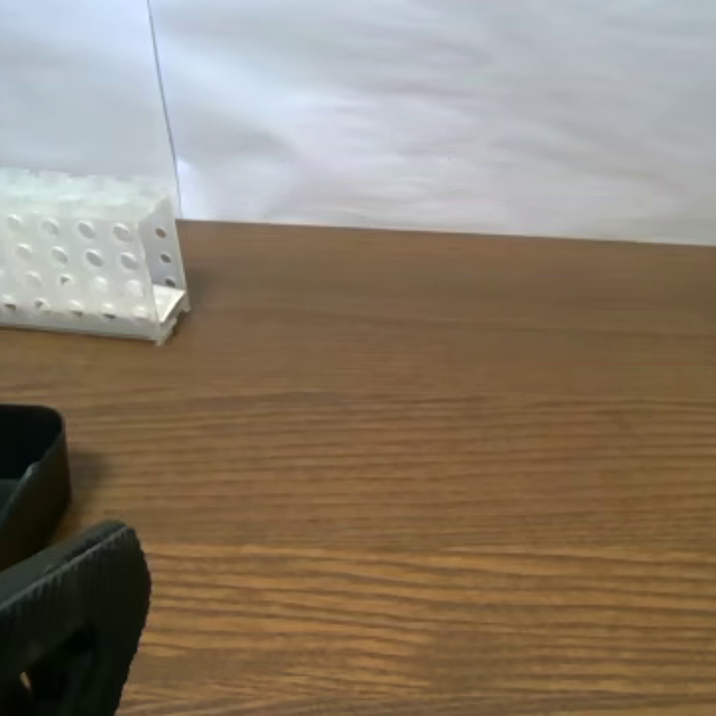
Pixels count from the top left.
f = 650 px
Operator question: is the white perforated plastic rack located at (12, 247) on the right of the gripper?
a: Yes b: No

b: No

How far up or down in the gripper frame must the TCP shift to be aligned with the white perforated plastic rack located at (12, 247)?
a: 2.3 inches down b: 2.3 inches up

a: 2.3 inches down

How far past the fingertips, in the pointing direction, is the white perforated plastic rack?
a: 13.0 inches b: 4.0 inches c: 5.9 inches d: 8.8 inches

a: 13.0 inches

